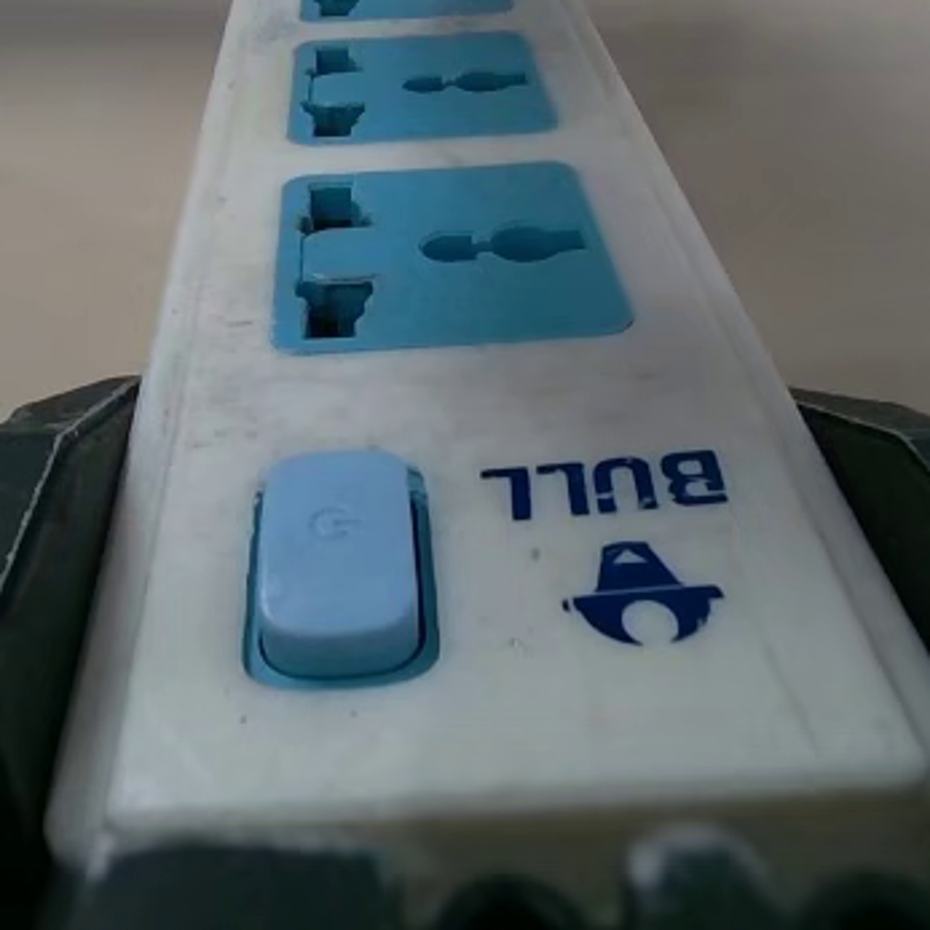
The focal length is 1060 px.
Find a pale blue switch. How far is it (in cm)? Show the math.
Position in the image: (336, 545)
Edge pixels: (256, 570), (416, 559)
Apparent size = √((416 − 256)² + (570 − 559)²) = 160 px
Actual size ≈ 1.0 cm
Distance = focal length × actual size ÷ apparent size = 1060 × 1.0 ÷ 160 = 6.6 cm
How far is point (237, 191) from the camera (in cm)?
11.6
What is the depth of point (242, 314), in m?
0.097
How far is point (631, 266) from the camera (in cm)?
9.9
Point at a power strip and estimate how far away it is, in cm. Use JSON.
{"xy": [489, 582], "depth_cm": 7.0}
